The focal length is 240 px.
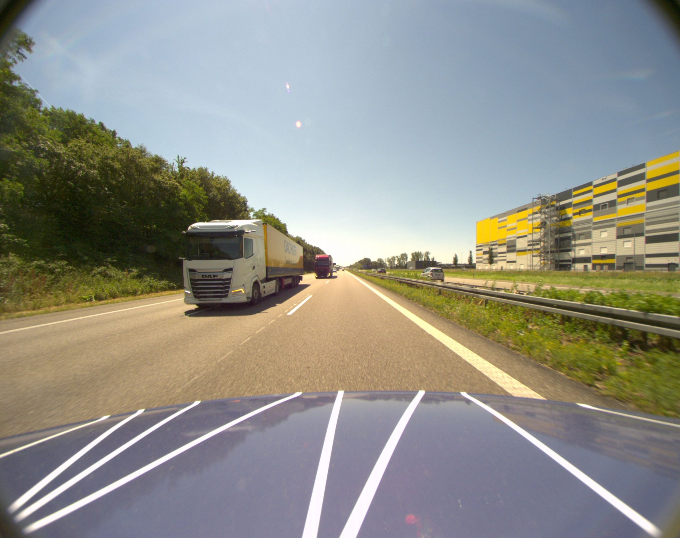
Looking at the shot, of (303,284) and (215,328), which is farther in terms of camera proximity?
(303,284)

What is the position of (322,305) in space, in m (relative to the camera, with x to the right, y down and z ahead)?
(-0.85, 1.54, 10.77)

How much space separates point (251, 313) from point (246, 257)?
2593 mm

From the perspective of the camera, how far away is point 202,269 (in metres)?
9.27

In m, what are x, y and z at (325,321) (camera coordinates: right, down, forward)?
(-0.51, 1.57, 7.52)

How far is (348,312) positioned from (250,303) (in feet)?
14.1

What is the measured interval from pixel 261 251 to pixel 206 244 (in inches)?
97.6

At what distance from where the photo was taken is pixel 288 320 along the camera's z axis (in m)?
7.87

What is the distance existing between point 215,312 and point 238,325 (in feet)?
10.1

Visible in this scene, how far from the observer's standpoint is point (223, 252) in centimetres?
1168

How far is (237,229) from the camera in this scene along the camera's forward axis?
9617 mm

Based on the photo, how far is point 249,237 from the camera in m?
10.2

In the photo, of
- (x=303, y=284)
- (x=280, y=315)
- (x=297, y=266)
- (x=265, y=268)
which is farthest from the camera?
(x=303, y=284)

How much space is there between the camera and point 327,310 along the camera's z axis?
378 inches

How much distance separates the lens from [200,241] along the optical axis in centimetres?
959

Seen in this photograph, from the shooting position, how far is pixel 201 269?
927 centimetres

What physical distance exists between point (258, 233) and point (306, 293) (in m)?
6.05

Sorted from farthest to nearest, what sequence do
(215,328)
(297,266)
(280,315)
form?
(297,266), (280,315), (215,328)

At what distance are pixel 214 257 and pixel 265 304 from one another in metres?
3.25

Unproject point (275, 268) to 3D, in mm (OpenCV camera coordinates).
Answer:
(-3849, -184, 14036)

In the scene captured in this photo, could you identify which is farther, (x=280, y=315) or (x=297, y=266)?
(x=297, y=266)

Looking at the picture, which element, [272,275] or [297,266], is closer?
[272,275]

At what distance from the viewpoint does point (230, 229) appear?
952cm
